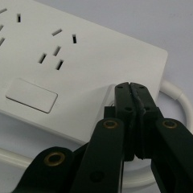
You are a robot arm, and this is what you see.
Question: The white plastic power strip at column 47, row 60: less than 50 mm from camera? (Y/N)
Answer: N.

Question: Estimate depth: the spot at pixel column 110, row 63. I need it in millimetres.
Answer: 125 mm.

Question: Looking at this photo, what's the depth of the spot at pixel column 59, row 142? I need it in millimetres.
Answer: 130 mm.

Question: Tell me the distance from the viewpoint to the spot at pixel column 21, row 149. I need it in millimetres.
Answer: 131 mm.

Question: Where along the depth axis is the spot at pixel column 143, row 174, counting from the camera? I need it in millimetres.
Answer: 116 mm.

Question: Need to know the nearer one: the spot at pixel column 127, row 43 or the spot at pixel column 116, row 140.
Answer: The spot at pixel column 116, row 140.

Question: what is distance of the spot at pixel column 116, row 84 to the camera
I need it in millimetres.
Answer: 120 mm.

